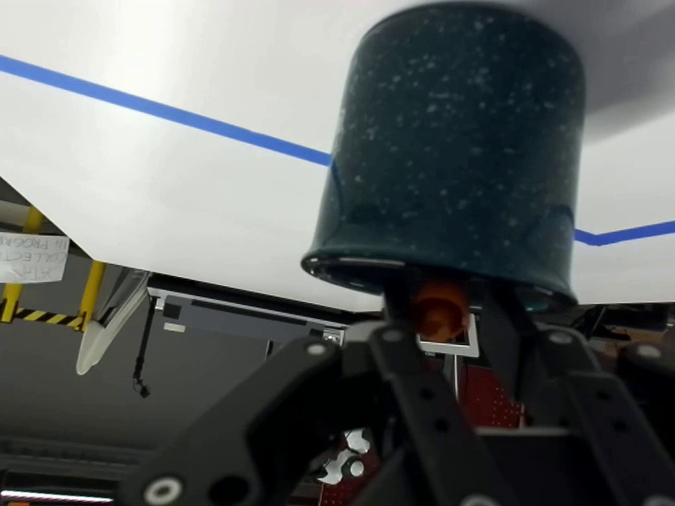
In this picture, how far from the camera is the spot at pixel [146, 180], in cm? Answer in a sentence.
In camera coordinates, the spot at pixel [146, 180] has a depth of 50.2 cm.
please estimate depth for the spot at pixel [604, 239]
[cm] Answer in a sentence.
In camera coordinates, the spot at pixel [604, 239] has a depth of 40.9 cm.
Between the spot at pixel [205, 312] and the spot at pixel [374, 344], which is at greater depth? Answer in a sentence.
Depth comparison of the spot at pixel [205, 312] and the spot at pixel [374, 344]: the farther is the spot at pixel [205, 312].
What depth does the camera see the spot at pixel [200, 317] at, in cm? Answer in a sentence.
From the viewpoint of this photo, the spot at pixel [200, 317] is 217.5 cm away.
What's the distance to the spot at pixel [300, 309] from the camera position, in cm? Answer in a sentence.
Measured from the camera, the spot at pixel [300, 309] is 184.3 cm away.
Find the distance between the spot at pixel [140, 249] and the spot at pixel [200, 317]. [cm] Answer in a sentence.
The direct distance between the spot at pixel [140, 249] and the spot at pixel [200, 317] works out to 120.0 cm.
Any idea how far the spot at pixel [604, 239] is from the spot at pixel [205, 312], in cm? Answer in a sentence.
The direct distance between the spot at pixel [604, 239] and the spot at pixel [205, 312] works out to 193.1 cm.
